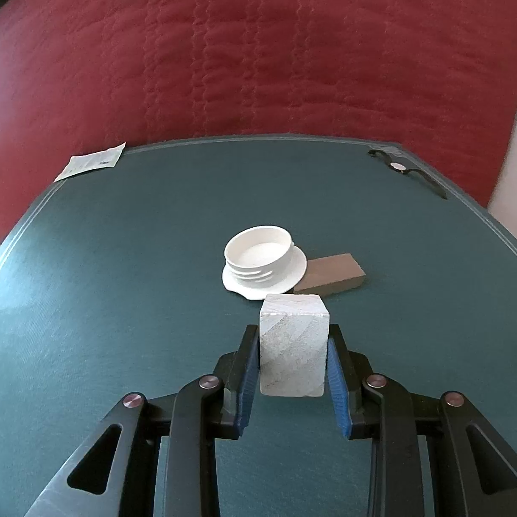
the brown block at (328, 274) width estimate (cm) ... 3.0
depth at the pale stone-like block at (292, 322) (cm) ... 10.7
